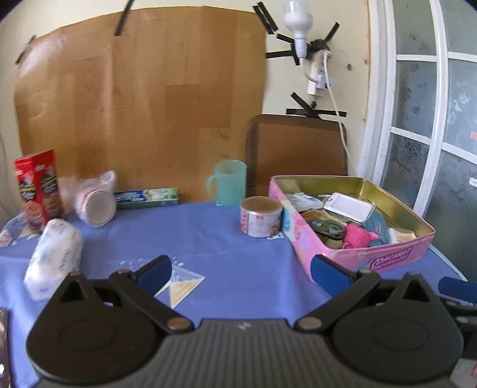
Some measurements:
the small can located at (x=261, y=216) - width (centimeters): 7.6
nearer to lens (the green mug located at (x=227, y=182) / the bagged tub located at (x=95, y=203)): bagged tub
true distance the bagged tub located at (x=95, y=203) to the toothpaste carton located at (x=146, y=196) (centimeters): 13.5
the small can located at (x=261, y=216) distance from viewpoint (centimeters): 39.1
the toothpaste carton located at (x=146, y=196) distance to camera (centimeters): 50.3
